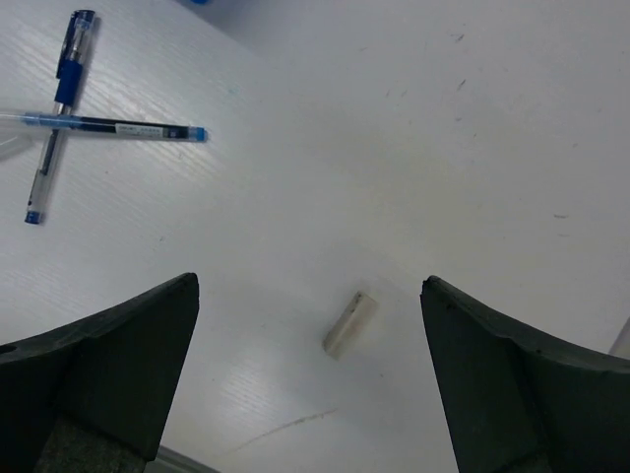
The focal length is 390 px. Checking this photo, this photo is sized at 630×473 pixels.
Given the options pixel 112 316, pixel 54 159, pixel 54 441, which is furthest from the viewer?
pixel 54 159

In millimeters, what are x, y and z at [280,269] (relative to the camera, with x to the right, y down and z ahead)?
(-34, 28, 300)

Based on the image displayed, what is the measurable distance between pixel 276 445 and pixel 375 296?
146 mm

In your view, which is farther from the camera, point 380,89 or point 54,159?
point 380,89

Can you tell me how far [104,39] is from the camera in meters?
0.265

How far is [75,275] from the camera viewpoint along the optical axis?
0.273m

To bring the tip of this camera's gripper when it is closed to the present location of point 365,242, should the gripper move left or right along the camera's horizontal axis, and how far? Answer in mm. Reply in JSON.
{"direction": "right", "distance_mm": 40}

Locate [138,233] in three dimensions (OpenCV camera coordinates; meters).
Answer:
(-0.135, 0.000, 0.279)

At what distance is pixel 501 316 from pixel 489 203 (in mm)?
253

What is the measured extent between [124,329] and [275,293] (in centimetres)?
20.8

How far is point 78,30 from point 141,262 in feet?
0.535

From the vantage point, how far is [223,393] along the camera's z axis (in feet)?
0.986

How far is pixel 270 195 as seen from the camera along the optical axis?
0.967ft

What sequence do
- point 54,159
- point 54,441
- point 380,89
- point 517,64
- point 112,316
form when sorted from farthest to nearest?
point 517,64
point 380,89
point 54,159
point 112,316
point 54,441

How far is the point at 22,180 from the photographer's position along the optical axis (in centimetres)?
26.2

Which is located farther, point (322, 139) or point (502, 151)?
point (502, 151)

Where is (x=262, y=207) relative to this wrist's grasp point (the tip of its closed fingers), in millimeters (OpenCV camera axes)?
(-41, -39, 145)

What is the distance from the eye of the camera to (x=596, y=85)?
341 mm

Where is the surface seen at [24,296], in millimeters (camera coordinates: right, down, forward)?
(-210, 44, 268)

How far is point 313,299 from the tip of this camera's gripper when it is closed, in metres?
0.162

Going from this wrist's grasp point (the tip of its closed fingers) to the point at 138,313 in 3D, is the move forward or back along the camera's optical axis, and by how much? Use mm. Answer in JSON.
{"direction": "back", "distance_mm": 47}

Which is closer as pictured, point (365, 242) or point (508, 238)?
point (365, 242)

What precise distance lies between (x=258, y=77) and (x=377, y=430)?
0.301 m

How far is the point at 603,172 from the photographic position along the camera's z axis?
35.0cm

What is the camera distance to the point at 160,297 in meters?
0.117

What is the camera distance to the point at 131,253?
279 millimetres

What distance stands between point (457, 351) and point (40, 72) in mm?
309
